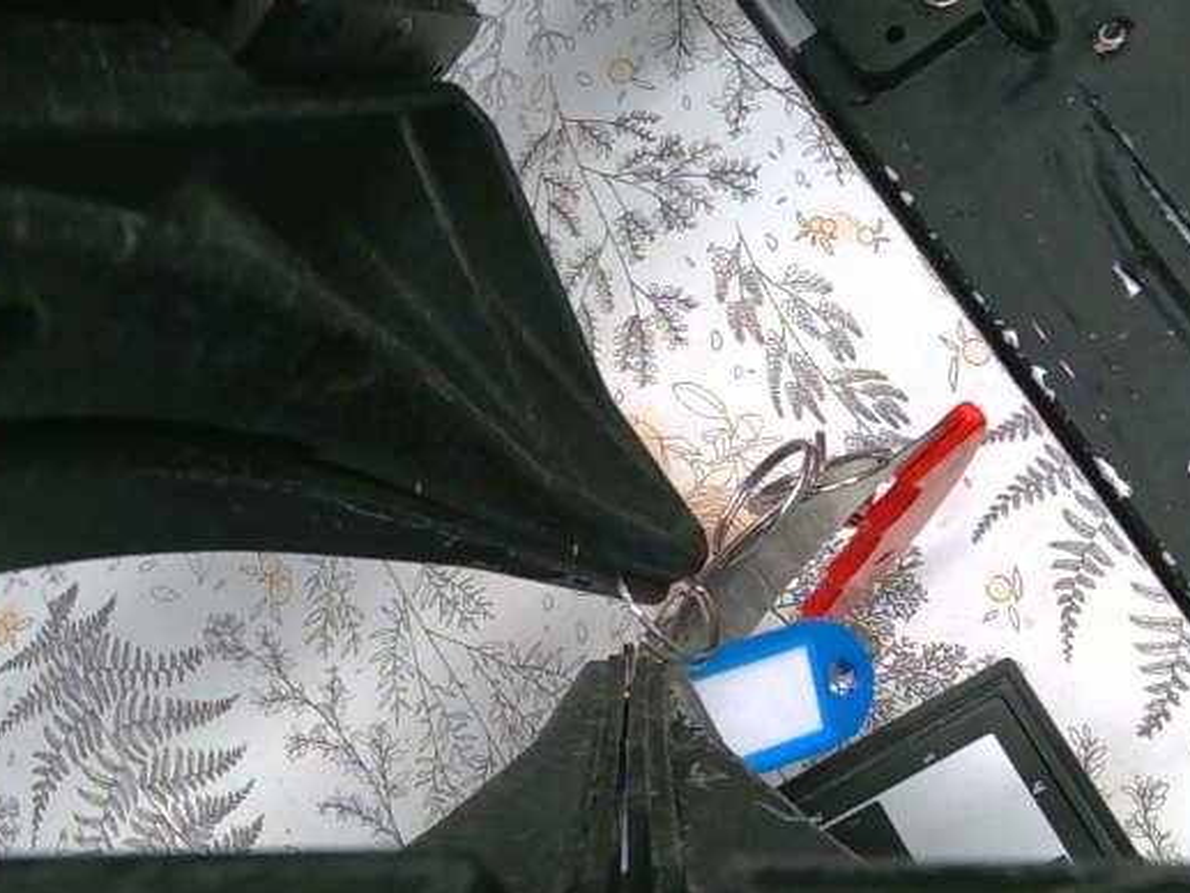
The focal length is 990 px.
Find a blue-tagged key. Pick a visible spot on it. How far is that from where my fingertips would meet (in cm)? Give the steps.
Where the fingertips would meet: pixel (641, 688), depth: about 14.9 cm
Blue-tagged key: pixel (783, 684), depth: about 15.9 cm
Ahead = object depth - fingertip depth = 15.9 - 14.9 = 1.0 cm
Right of the fingertips: about 2.3 cm
Down from the fingertips: about 0.1 cm
Straight-line distance = sqrt(ahead^2 + right^2 + down^2) = sqrt(1.0^2 + 2.3^2 + 0.1^2) = 2.5 cm
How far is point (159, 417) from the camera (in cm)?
9.0
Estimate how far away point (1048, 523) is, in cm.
29.2
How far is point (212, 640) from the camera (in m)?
0.357
